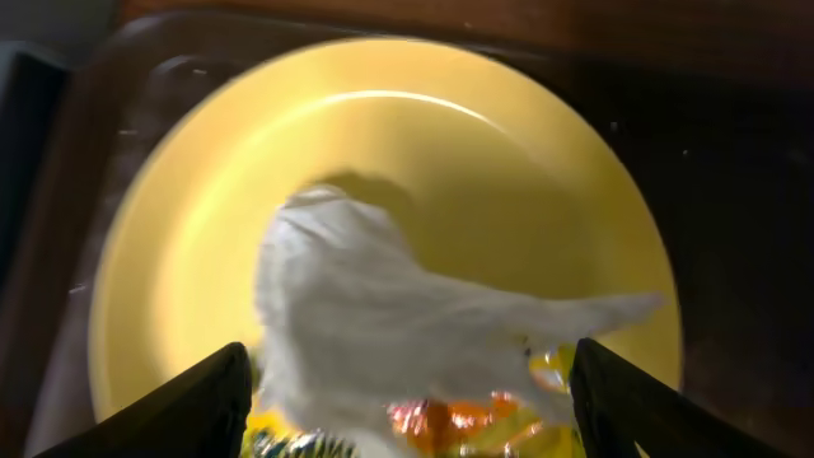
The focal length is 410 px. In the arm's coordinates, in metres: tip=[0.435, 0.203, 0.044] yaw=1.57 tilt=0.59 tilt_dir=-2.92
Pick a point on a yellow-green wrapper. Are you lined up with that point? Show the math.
Yellow-green wrapper: pixel (444, 426)
Spot straight below the gripper: (423, 349)
Gap right in the image ≈ 0.008 m
Gap up in the image ≈ -0.021 m
Image right, in the arm's axes = (cos(yaw), sin(yaw)) = (cos(1.57), sin(1.57)) = (0.001, 1.000)
Image up, in the arm's axes = (-sin(yaw), cos(yaw)) = (-1.000, 0.001)
Move = gap right * image right + gap up * image up = 0.008 * (0.001, 1.000) + (-0.021) * (-1.000, 0.001) = (0.021, 0.008) m
Target = tip + move = (0.435, 0.203) + (0.021, 0.008) = (0.456, 0.211) m
Distance to move = sqrt(0.021^2 + 0.008^2) = 0.022 m
Lined up (within 0.02 m)? 0.022 >= 0.02, so no
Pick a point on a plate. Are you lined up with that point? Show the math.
Plate: pixel (191, 229)
Spot straight below the gripper: (423, 349)
Gap right in the image ≈ -0.087 m
Gap up in the image ≈ 0.042 m
Image right, in the arm's axes = (cos(yaw), sin(yaw)) = (cos(1.57), sin(1.57)) = (0.001, 1.000)
Image up, in the arm's axes = (-sin(yaw), cos(yaw)) = (-1.000, 0.001)
Move = gap right * image right + gap up * image up = -0.087 * (0.001, 1.000) + 0.042 * (-1.000, 0.001) = (-0.042, -0.087) m
Target = tip + move = (0.435, 0.203) + (-0.042, -0.087) = (0.393, 0.116) m
Distance to move = sqrt((-0.042)^2 + (-0.087)^2) = 0.097 m
Lined up (within 0.02 m)? 0.097 >= 0.02, so no
